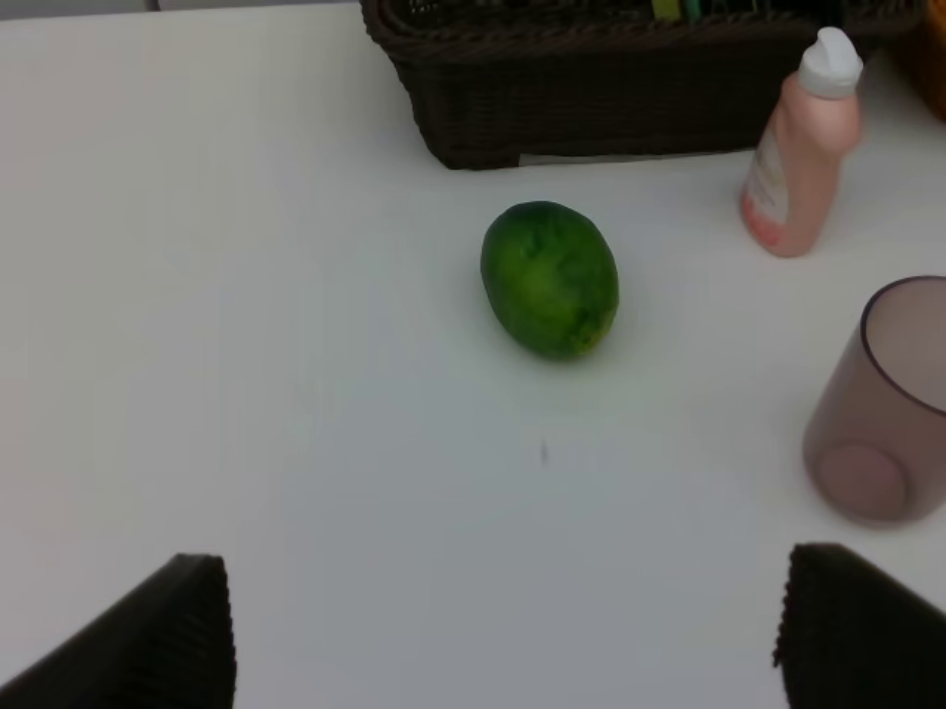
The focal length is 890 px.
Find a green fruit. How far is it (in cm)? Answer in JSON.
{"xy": [550, 278], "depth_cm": 42.1}
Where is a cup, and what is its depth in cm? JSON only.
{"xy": [884, 408], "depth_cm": 33.6}
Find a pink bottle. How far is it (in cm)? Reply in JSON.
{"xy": [798, 149], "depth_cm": 44.0}
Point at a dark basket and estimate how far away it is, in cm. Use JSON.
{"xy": [591, 105], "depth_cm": 49.5}
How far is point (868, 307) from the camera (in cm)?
35.0
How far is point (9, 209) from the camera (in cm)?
51.2
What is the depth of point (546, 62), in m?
0.465
